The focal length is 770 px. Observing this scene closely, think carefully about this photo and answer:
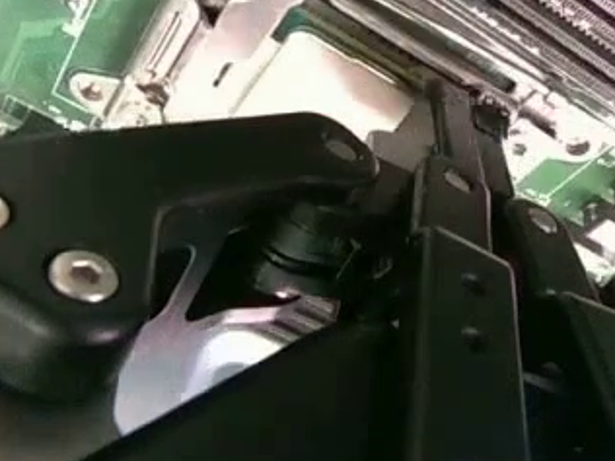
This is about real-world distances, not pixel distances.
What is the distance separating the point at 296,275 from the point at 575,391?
0.041 metres

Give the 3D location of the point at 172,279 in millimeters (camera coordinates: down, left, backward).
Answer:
(6, 16, -98)

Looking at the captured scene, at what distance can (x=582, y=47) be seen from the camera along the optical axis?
0.141 meters

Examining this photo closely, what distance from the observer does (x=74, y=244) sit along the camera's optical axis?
0.255ft

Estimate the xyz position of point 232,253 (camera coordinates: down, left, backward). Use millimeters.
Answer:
(3, 10, -107)

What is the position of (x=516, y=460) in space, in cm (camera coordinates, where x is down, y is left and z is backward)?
(2.1, -1.9, -7.0)

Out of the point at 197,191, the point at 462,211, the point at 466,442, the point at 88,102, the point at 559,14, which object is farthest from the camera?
the point at 88,102

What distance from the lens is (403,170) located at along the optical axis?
0.405 ft

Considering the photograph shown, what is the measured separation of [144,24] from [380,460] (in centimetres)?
11.8

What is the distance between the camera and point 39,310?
0.070 metres

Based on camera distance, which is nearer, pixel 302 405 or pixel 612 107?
pixel 302 405

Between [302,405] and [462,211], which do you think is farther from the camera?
[462,211]

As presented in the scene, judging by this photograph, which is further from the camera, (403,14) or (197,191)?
(403,14)

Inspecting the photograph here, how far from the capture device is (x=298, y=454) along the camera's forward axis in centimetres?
7.1

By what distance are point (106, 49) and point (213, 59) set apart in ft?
0.090

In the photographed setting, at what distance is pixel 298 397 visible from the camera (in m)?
0.077

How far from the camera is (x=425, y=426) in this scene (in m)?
0.069

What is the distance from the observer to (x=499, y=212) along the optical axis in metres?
0.125

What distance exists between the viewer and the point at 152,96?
16.8 centimetres

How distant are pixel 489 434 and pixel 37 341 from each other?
0.041 meters

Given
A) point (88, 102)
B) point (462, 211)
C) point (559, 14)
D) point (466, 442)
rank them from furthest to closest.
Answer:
point (88, 102), point (559, 14), point (462, 211), point (466, 442)

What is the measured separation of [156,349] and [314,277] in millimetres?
24

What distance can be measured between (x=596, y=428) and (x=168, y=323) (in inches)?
2.04
